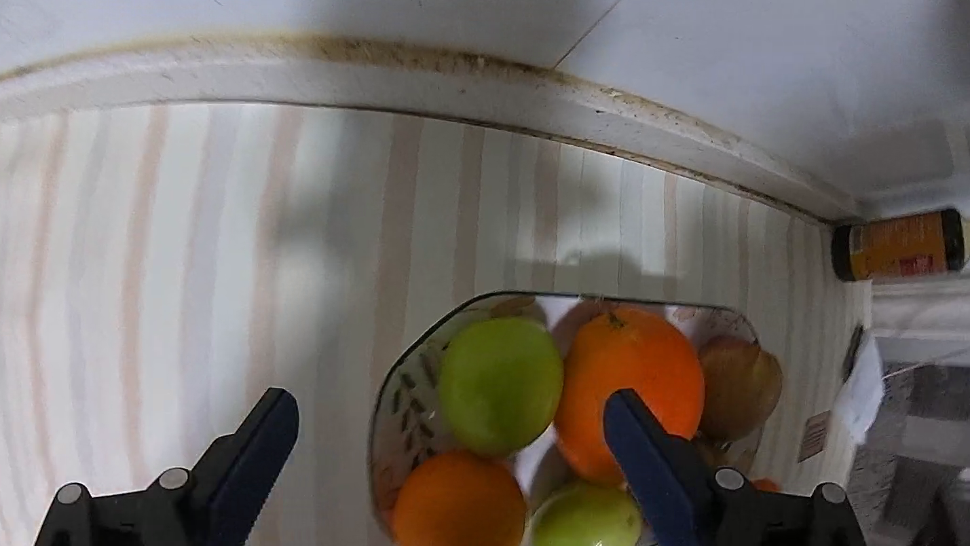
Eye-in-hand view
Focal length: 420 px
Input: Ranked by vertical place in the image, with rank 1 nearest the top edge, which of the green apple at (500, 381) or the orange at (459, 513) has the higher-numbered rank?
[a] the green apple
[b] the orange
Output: [b]
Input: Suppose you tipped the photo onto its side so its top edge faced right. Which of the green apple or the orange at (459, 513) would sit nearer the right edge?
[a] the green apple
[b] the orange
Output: [a]
